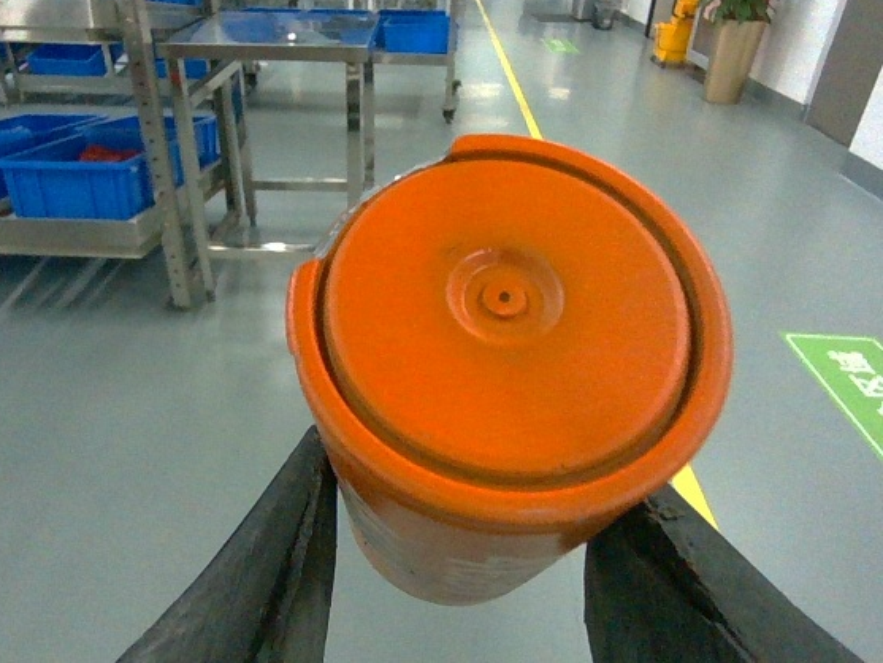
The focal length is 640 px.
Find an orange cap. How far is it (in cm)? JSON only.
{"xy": [511, 330], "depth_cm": 6.6}
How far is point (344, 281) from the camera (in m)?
0.07
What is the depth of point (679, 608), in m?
0.07
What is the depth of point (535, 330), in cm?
6.6
